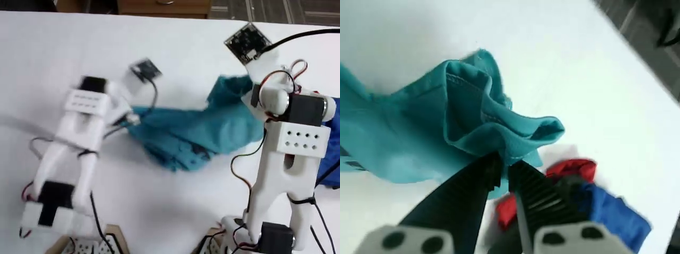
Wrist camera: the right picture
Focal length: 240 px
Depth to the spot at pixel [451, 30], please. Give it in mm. Roughly 299 mm from the viewpoint.
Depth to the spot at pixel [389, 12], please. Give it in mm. Roughly 273 mm from the viewpoint.
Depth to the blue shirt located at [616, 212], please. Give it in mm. Roughly 275 mm from the viewpoint.
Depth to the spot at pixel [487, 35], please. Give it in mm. Roughly 318 mm from the viewpoint.
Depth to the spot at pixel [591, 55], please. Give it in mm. Roughly 385 mm from the viewpoint.
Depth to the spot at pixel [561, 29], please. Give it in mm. Roughly 364 mm from the viewpoint.
